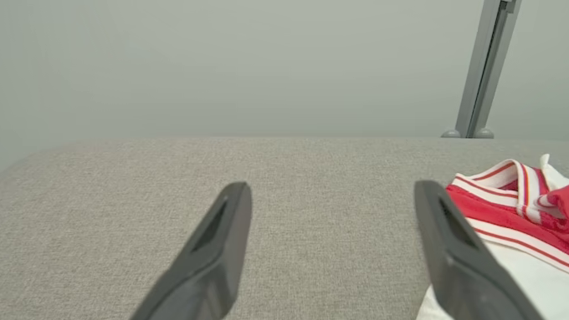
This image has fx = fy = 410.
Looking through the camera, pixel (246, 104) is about 78.4 cm away.
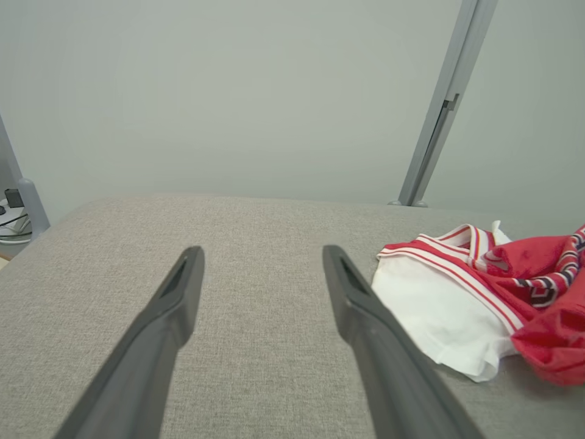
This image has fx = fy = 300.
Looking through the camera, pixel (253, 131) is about 69.2 cm away.
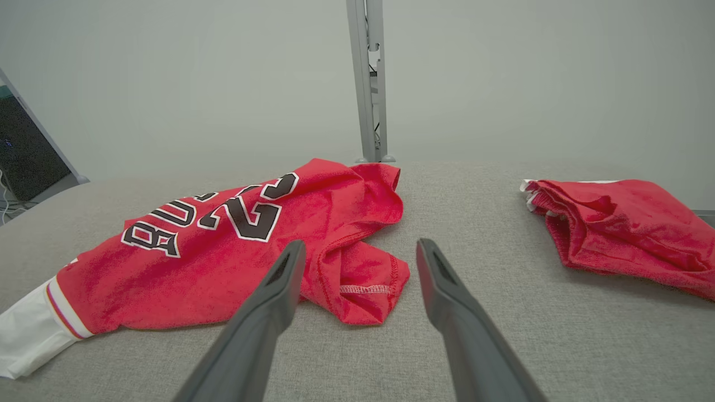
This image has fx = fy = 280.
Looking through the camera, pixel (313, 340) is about 21.1 cm away.
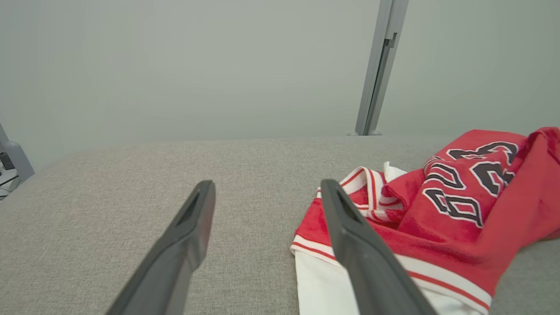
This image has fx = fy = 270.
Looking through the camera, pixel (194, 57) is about 64.3 cm away.
